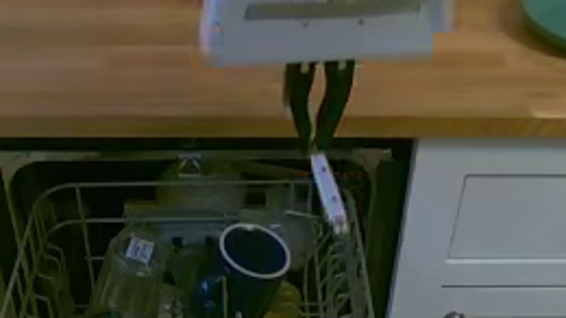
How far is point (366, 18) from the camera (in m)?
0.679
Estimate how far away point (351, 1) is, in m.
0.670
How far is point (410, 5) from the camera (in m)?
0.681
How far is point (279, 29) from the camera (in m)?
0.673
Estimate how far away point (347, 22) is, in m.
0.679
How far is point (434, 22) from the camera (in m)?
0.691
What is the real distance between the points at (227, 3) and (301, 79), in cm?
10.1
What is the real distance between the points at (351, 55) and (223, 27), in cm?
11.6
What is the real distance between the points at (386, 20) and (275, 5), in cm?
9.3
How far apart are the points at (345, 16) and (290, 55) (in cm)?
5.2
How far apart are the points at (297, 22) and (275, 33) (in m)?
0.019
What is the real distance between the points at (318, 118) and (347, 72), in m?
0.054
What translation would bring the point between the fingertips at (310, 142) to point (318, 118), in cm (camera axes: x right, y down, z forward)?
0.6, -2.0, -1.9
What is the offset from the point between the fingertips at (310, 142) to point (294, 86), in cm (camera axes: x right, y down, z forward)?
-1.8, -4.3, -5.6
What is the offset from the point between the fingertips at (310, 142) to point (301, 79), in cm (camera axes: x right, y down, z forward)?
-1.3, -4.8, -5.9
